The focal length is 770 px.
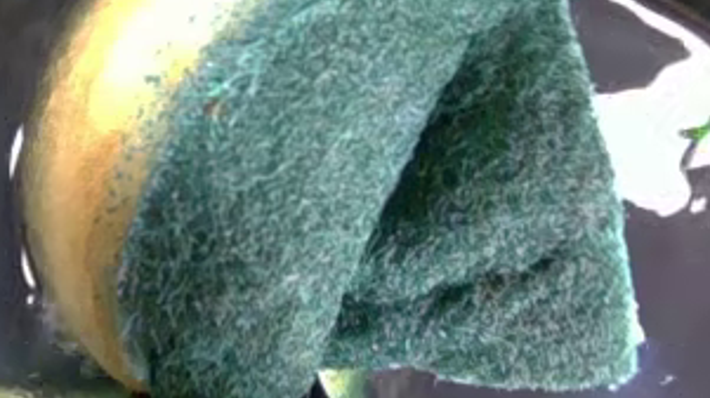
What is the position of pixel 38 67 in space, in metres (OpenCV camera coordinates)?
(-0.037, -0.015, 0.084)

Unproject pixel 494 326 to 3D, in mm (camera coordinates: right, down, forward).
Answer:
(17, 16, 101)

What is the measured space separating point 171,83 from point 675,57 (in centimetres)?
8.8

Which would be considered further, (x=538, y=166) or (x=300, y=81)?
(x=538, y=166)

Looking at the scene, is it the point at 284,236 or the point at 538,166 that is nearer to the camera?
the point at 284,236

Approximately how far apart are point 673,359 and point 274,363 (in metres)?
0.102

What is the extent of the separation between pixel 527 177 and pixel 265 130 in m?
0.038

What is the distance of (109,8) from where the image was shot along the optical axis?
7.6cm

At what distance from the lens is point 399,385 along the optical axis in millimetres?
123

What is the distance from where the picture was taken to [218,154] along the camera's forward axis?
0.067 metres

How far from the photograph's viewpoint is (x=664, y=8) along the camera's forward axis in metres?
0.120

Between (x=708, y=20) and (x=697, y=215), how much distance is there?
0.111 ft

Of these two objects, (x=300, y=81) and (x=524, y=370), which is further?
(x=524, y=370)

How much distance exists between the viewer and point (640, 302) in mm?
142

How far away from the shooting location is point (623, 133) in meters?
0.126

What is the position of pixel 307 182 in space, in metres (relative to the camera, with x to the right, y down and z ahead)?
(-0.005, -0.002, 0.072)

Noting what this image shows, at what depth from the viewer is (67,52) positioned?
0.251 feet

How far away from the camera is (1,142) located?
0.276ft

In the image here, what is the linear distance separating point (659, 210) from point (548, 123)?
0.052 metres

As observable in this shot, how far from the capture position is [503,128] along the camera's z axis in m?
0.091

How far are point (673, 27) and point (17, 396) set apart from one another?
10.8 cm
